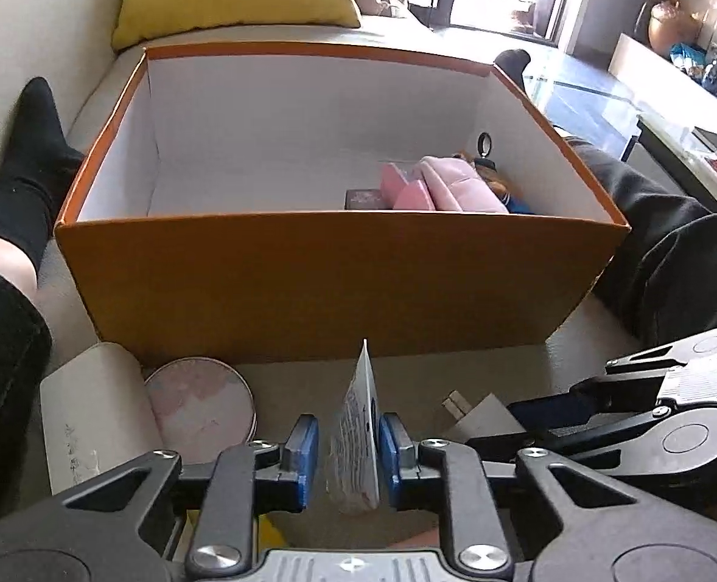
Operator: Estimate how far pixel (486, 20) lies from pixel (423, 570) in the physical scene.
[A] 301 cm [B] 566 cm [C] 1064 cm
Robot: A
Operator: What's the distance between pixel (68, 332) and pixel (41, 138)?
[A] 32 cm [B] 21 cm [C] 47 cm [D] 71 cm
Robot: B
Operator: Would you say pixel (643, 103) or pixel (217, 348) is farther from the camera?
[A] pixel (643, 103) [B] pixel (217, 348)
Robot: A
